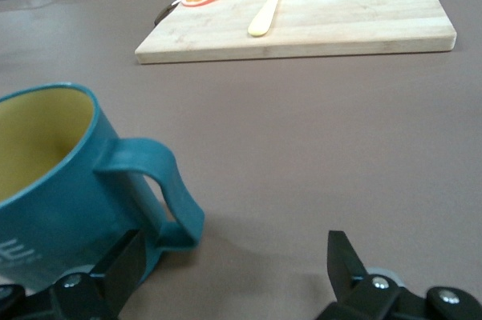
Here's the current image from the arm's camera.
Operator: Determine if the cup is positioned left of the end effector.
Robot: yes
Operator: you need to point at the cup - up or down in your camera picture?
Robot: up
